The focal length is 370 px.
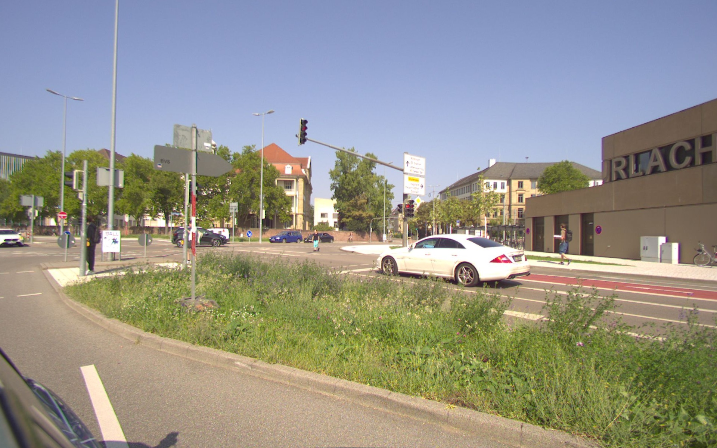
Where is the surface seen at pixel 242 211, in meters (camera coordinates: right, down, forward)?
(-22.38, -2.17, 75.24)

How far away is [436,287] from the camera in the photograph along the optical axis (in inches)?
395

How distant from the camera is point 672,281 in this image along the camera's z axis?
12.0 metres

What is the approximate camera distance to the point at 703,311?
23.6 feet

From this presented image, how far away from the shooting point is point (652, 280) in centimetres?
1223

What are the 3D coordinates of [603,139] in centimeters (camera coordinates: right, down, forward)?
(1602, -519, 2381)

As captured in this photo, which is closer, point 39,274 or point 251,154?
point 39,274

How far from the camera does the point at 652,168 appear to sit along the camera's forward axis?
2035 cm

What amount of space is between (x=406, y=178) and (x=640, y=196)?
13103 mm

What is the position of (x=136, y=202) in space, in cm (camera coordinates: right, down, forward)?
(-4315, -387, 7417)

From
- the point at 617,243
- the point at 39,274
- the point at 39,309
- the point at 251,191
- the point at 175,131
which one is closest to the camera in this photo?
the point at 175,131

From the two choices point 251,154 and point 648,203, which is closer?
point 648,203

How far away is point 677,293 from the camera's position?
9.10 m

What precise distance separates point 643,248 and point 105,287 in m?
24.2

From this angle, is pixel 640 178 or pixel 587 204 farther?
pixel 587 204

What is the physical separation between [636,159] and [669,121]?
264 cm

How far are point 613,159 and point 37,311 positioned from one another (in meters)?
27.8

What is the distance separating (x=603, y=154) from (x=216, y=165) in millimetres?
25670

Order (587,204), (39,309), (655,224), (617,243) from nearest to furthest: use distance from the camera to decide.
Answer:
(39,309) < (655,224) < (617,243) < (587,204)

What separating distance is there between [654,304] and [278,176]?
75.1 metres

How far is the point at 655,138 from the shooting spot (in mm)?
20122

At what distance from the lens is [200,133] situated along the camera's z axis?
5.71m

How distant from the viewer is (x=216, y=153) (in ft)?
19.6
